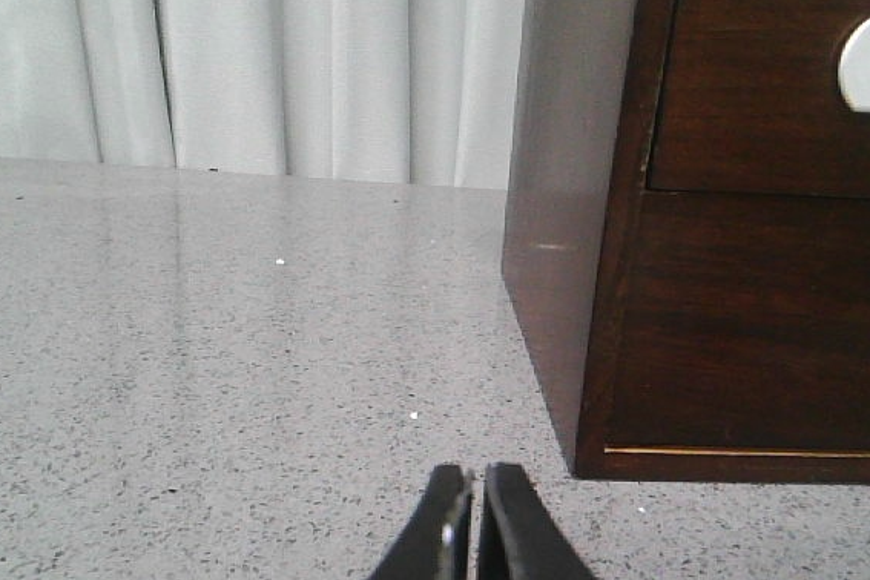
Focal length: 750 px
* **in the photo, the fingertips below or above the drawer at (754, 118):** below
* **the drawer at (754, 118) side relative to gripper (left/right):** right
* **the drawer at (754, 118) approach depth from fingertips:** 159 mm
